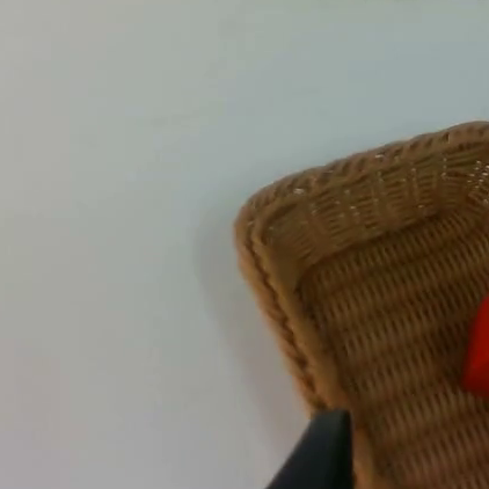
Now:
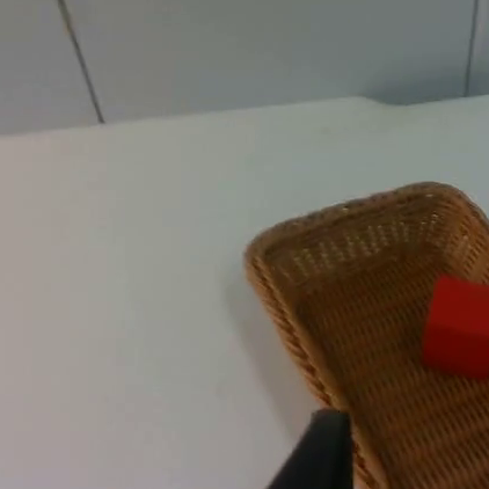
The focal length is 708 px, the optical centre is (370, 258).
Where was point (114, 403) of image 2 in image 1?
[54, 414]
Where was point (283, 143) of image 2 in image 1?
[276, 5]
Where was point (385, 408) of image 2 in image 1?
[412, 446]
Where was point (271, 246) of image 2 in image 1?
[274, 214]
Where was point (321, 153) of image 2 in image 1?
[328, 28]
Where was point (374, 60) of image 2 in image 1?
out of view
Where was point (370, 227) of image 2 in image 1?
[404, 181]
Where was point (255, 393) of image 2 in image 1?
[244, 406]
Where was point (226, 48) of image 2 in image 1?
out of view
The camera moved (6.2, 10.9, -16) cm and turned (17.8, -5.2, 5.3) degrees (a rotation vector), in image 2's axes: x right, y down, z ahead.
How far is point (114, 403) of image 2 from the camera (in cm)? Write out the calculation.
Match in image 1: (54, 414)
Lens distortion: small
With the camera's turn undone = (54, 414) rotated by (-17.8, 5.2, -5.3) degrees = (120, 689)
Disparity in y = 689 - 403 = 286 px
Pixels from centre = 689 - 258 = 431 px
Depth = (focal length × move down - pixels from centre × move ahead) / disparity = (708 × 10.9 - 431 × (-16)) / 286 = (7717.2 - (-6896)) / 286 = 14613.2 / 286 = 51.1 cm
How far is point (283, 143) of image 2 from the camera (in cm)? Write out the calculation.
Match in image 1: (276, 5)
Lens distortion: small
With the camera's turn undone = (276, 5) rotated by (-17.8, 5.2, -5.3) degrees = (333, 242)
Disparity in y = 242 - 143 = 99 px
Pixels from centre = 242 - 258 = -16 px
Depth = (focal length × move down - pixels from centre × move ahead) / disparity = (708 × 10.9 - (-16) × (-16)) / 99 = (7717.2 - 256) / 99 = 7461.2 / 99 = 75.4 cm
